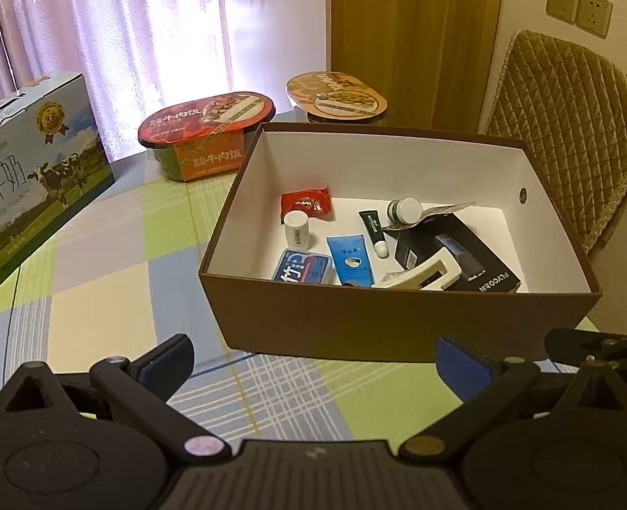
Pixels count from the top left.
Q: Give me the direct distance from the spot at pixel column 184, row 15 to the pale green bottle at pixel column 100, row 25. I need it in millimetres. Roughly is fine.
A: I don't see the pale green bottle anywhere in the frame.
Q: Is a quilted chair in the frame?
A: Yes
Q: How far away from the viewer does the black FLYCO carton sit (millimetres)? Roughly is fine.
A: 380 millimeters, roughly.
Q: Which of these is closer to the viewer: the cream hair clip or the spot at pixel column 470, row 324?
A: The spot at pixel column 470, row 324 sits closer.
Q: At what distance from the camera does the dark tube appear (millimetres)? Roughly is fine.
A: The camera is 460 millimeters from the dark tube.
